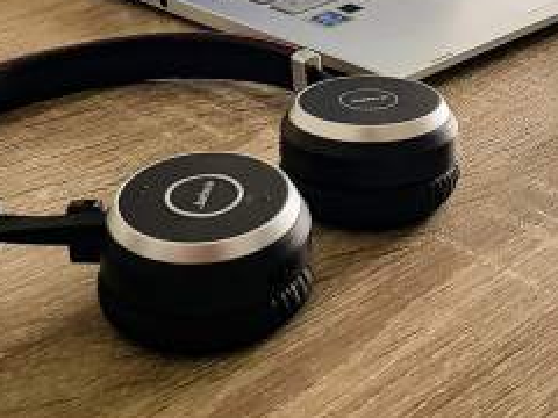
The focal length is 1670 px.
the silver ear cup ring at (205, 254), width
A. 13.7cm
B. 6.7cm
B.
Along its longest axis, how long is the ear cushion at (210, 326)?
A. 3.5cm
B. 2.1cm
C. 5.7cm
C.
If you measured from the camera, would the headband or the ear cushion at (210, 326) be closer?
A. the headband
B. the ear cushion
B.
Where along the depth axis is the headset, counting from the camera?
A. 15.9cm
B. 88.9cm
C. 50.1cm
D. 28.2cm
C.
